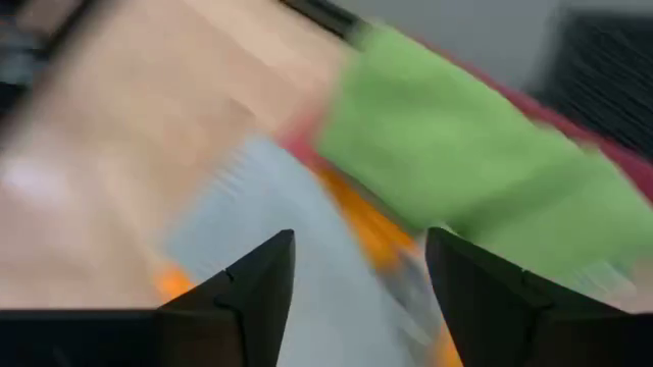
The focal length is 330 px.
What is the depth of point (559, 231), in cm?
14.4
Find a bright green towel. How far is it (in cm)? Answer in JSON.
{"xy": [427, 137], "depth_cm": 19.5}
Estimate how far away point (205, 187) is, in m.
0.338
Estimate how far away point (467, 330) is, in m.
0.080
